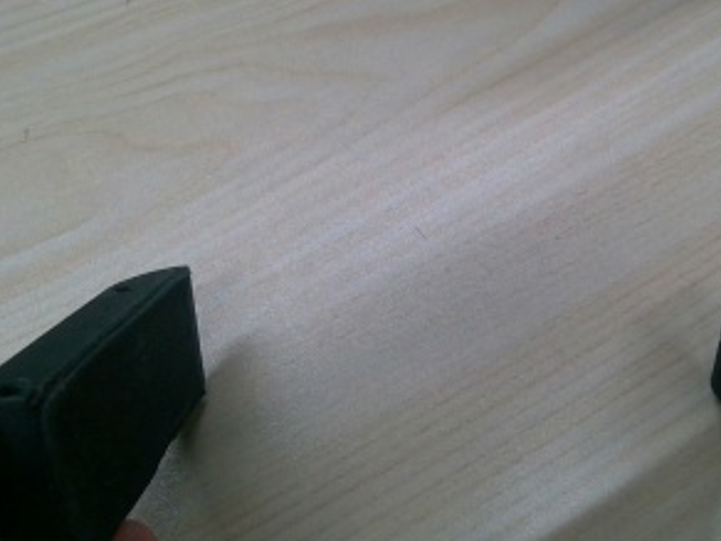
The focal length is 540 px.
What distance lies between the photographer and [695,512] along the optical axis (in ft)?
0.282

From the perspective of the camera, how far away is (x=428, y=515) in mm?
90

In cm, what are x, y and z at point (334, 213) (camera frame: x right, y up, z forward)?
(-0.5, 1.2, 11.6)

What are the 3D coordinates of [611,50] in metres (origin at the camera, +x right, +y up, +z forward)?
(0.063, 0.056, 0.129)

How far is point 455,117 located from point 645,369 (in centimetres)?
6.9

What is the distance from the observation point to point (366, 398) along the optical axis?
0.326ft

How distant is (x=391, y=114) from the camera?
0.126m

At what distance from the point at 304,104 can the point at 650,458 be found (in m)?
0.105

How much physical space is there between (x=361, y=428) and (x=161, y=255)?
5.6cm

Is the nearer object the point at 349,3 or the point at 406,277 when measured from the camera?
the point at 406,277

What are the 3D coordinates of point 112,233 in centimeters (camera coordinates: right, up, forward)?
(-5.3, 0.8, 11.9)

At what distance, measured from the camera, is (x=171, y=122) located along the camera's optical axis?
13.1 centimetres

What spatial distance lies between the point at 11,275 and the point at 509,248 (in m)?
0.104

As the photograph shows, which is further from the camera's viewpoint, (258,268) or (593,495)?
(258,268)

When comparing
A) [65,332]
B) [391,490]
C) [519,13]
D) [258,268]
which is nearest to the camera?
[65,332]

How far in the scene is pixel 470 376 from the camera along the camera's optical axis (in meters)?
0.099

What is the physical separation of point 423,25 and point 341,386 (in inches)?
3.73

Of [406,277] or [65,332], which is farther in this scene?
[406,277]

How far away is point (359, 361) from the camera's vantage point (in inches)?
4.03

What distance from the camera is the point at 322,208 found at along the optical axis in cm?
11.7

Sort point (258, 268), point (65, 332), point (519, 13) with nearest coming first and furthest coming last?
point (65, 332), point (258, 268), point (519, 13)

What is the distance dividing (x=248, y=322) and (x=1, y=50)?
105 mm

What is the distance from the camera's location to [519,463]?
9.2cm
